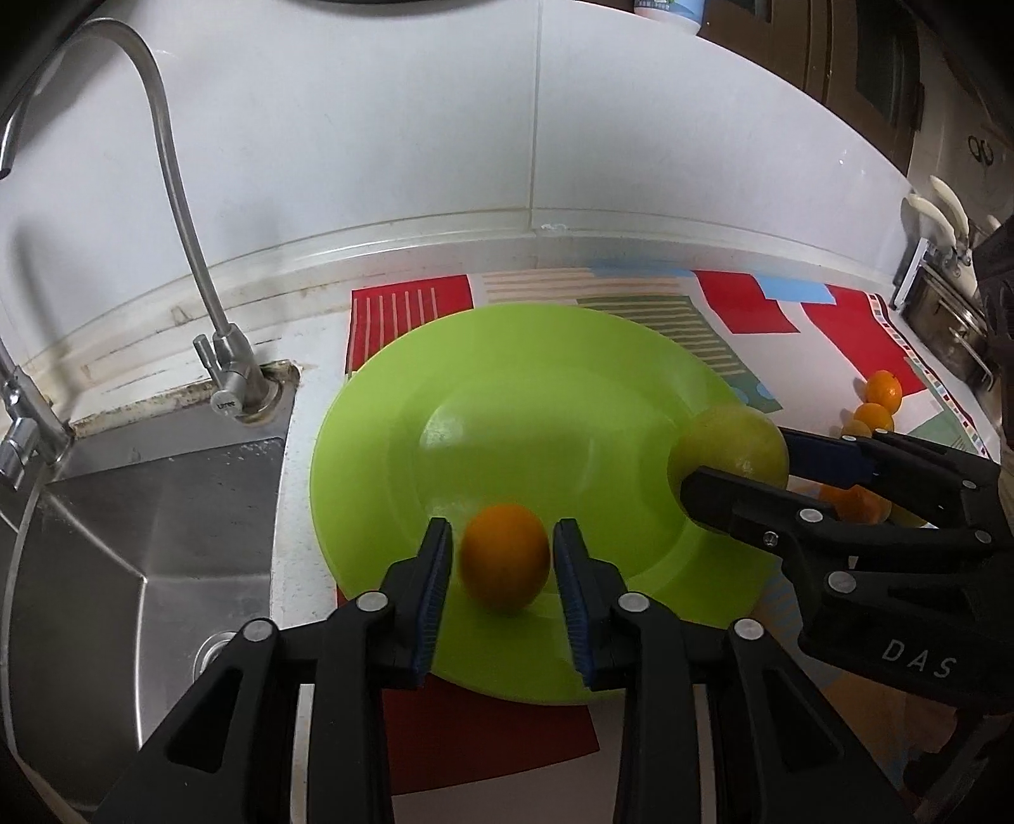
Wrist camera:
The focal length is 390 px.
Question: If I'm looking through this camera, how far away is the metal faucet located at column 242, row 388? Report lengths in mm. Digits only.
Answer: 195

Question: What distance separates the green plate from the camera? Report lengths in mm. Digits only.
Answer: 198

